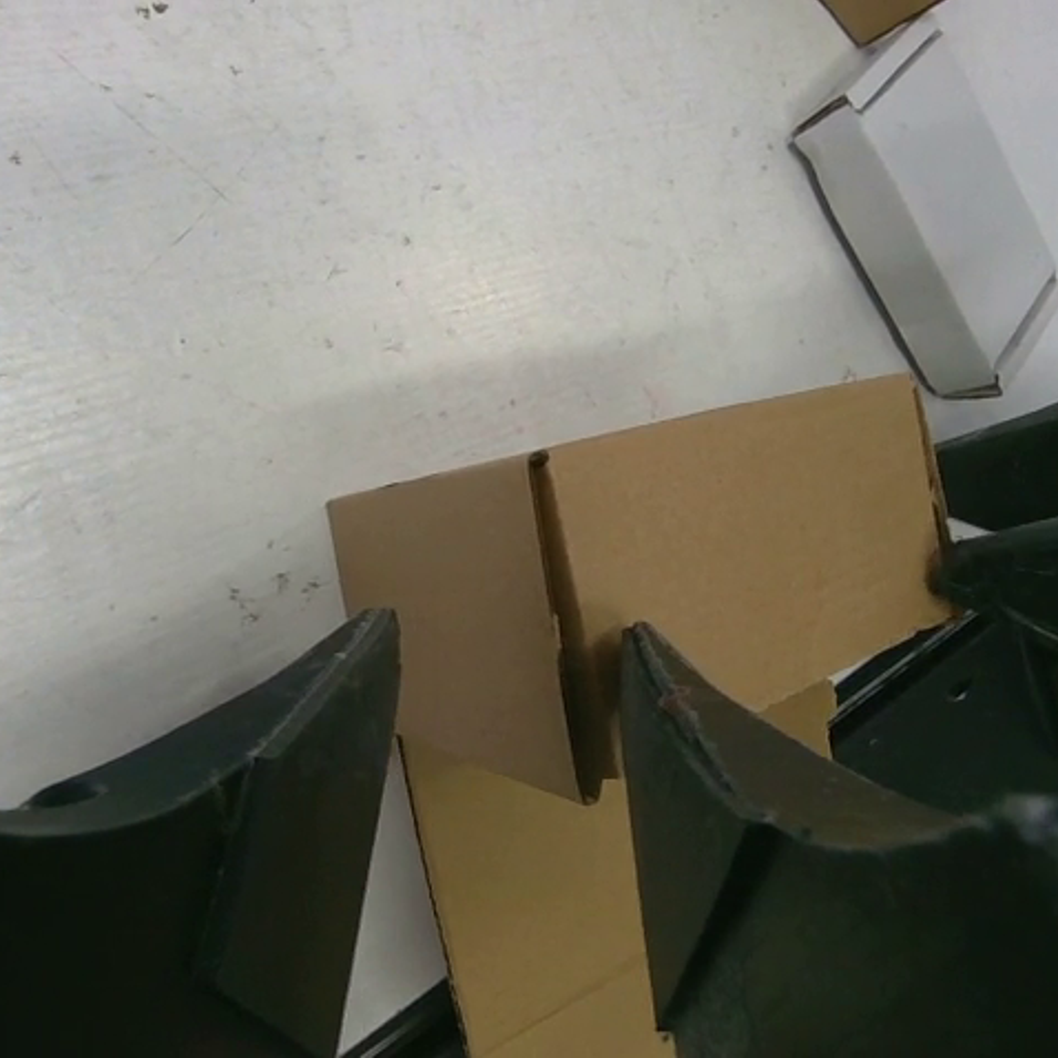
Prompt: The box seen at [915, 178] — depth (cm)? Tell me briefly.
Response: It's about 32.7 cm away.

Prompt: The length of the box seen at [915, 178] is what (cm)? Tell me briefly.
Response: 13.4 cm or so.

